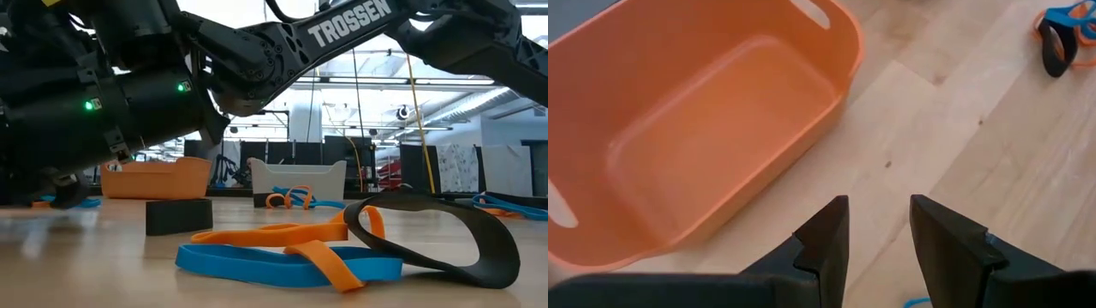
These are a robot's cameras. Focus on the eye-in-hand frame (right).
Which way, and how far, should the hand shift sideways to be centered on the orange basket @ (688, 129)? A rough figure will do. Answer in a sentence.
The left/right displacement of the orange basket @ (688, 129) relative to the tool tip is 14 centimeters to the left.
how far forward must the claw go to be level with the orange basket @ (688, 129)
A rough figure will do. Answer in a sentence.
Along the gripper's pointing direction, the orange basket @ (688, 129) lies ahead of the fingertips by 14 centimeters.
